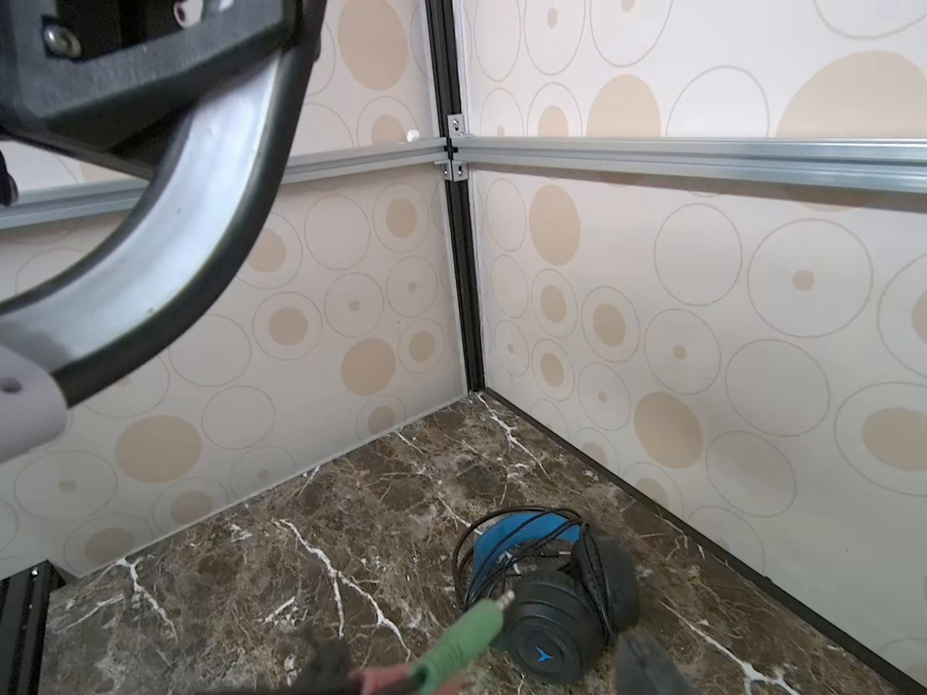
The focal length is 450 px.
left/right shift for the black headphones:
Right 87 millimeters
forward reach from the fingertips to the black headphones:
238 millimeters
